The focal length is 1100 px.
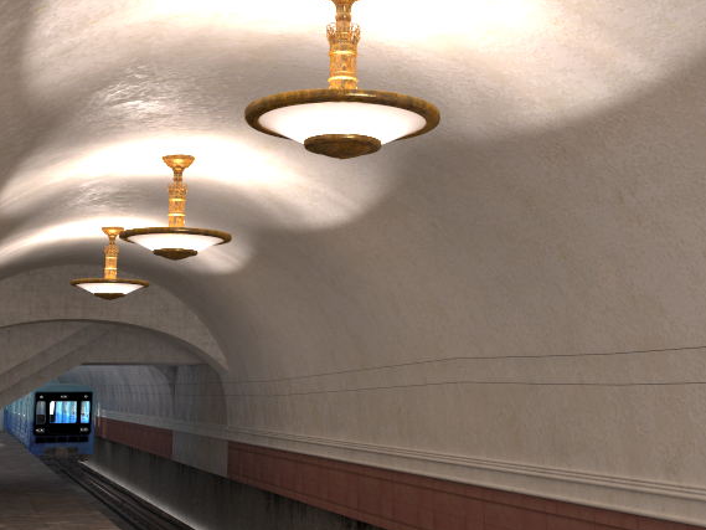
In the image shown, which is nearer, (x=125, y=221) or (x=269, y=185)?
(x=269, y=185)

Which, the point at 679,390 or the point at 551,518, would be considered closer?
the point at 679,390

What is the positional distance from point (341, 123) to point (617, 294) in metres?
3.18

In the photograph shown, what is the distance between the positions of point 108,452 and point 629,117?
33.7 meters

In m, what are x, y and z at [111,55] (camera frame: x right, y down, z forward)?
(-1.38, -1.20, 6.32)

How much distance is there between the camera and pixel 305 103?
5.26 meters

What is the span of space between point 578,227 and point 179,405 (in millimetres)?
18967

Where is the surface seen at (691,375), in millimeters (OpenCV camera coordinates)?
(2258, 737, 7263)

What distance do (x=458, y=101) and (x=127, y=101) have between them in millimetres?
2332

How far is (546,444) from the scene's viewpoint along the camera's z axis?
9.30m

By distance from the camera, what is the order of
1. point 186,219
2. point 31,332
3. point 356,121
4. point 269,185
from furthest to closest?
point 31,332 → point 186,219 → point 269,185 → point 356,121

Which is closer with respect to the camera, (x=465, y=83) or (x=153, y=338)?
(x=465, y=83)

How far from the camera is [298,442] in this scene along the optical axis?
1631 cm

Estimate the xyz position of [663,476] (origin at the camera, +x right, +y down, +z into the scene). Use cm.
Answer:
(218, 148, 773)

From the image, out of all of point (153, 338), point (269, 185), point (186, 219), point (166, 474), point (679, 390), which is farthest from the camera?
point (166, 474)

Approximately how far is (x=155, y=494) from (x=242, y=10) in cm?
2391

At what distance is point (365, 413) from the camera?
44.5 feet

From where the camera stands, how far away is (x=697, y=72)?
5550 millimetres

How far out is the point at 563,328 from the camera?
8624 millimetres

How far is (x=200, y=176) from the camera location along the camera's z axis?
11.2 metres

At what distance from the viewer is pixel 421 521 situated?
11.9m

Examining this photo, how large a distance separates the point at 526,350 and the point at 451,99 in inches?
113

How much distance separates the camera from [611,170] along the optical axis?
6880mm
